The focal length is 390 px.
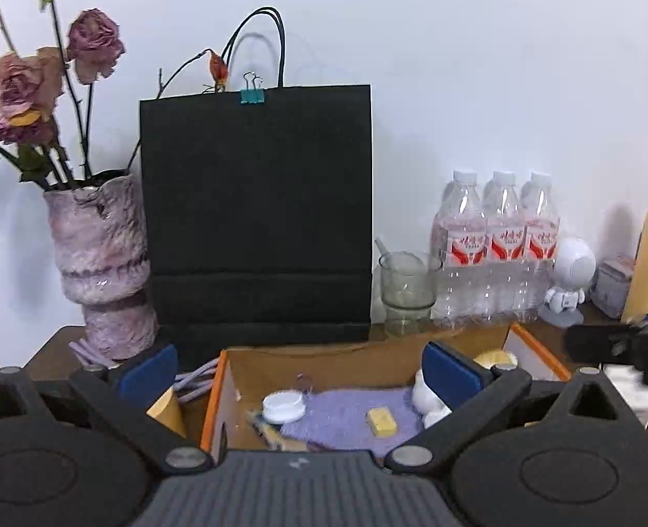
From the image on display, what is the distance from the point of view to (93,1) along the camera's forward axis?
15.17 inches

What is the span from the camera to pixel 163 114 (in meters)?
0.365

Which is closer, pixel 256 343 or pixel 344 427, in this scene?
pixel 344 427

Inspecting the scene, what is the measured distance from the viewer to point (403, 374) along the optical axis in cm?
41.0

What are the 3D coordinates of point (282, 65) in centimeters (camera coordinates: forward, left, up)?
(41.7, 4.7, 23.5)

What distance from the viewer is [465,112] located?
475mm

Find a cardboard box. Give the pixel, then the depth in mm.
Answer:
[220, 400], 318 mm

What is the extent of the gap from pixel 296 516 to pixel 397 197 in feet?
1.625

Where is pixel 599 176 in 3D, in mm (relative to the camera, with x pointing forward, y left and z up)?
(511, -459, 137)

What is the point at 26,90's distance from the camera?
24.6 centimetres

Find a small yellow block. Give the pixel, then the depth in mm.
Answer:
[381,422], 355 mm

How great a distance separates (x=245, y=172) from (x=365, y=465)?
0.364 meters

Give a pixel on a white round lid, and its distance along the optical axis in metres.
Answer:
[283,408], 0.339 metres

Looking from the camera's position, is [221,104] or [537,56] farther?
[537,56]

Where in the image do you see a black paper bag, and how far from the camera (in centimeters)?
(256, 224), 40.5 centimeters

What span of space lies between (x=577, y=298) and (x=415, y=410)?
0.357 meters

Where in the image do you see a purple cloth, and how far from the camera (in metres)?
[354, 413], 0.370 metres

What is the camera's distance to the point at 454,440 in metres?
0.067

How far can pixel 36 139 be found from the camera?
0.291m

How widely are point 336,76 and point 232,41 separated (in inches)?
5.52

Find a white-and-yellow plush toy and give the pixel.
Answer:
(429, 400)

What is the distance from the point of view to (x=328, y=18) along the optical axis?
1.394 feet

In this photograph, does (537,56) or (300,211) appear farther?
(537,56)
